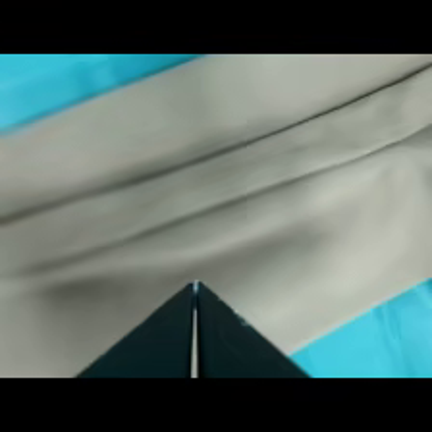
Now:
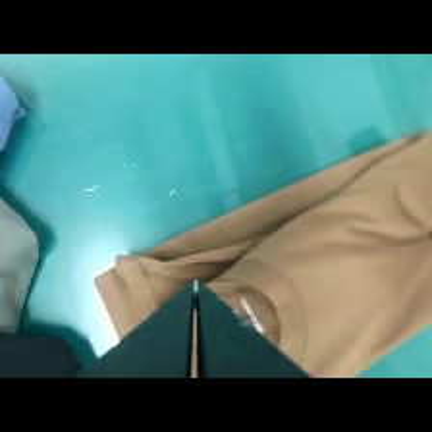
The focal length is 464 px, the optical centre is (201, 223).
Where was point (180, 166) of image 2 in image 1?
out of view
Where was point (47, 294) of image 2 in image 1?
out of view
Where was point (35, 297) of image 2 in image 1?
out of view
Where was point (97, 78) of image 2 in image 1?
out of view
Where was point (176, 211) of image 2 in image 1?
out of view
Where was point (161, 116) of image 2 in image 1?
out of view
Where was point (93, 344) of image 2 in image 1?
out of view
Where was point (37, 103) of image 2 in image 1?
out of view
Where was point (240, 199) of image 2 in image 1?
out of view
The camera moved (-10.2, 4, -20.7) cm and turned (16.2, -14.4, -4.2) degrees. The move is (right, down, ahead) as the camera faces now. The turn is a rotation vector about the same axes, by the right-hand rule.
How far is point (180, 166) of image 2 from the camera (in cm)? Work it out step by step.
In image 1: out of view, so can't triangulate
Depth ≈ 42.4 cm
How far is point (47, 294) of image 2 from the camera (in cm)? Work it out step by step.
In image 1: out of view, so can't triangulate
Depth ≈ 40.8 cm
